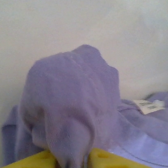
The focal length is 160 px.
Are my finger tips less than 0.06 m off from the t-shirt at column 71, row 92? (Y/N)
Y.
